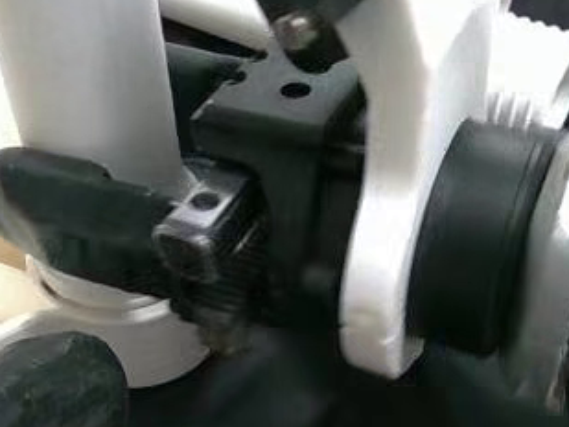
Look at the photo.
I'd like the distance from the camera to the leg at (56, 24). 5.8 inches
5 inches: is the point at (174, 422) farther than that from the camera? True or false? true
i need the depth for the point at (441, 179) 5.2 inches
Quick sanity check: the point at (278, 201) more than 9 inches out from the camera? True or false? false
Is the point at (444, 236) less than 2 inches out from the lens? True or false? false
